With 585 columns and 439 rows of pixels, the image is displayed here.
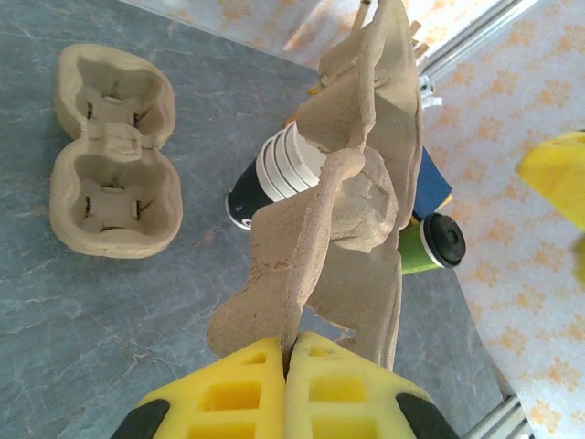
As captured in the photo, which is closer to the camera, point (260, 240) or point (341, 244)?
point (260, 240)

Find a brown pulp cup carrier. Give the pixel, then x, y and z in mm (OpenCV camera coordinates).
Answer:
[347,237], at (26, 7, 156)

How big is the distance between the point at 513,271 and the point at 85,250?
2.514 feet

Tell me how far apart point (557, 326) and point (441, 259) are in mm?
348

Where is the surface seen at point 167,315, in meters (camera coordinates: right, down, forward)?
(-0.124, 0.098, 0.368)

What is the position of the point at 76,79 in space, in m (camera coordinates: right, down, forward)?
(-0.197, -0.131, 0.331)

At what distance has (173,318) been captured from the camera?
370 mm

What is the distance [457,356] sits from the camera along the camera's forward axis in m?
0.652

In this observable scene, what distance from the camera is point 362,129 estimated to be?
0.454ft

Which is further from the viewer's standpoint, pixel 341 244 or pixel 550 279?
pixel 550 279

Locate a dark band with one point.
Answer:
[247, 196]

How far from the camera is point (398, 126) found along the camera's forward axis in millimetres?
172

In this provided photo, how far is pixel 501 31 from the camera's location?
0.739 metres

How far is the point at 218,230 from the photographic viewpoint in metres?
0.442

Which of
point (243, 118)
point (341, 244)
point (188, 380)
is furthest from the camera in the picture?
point (243, 118)

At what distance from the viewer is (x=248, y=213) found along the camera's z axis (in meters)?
0.430

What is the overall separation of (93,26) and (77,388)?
413 millimetres

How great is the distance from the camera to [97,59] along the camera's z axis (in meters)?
0.351

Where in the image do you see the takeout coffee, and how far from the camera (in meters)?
[430,246], 0.530 meters
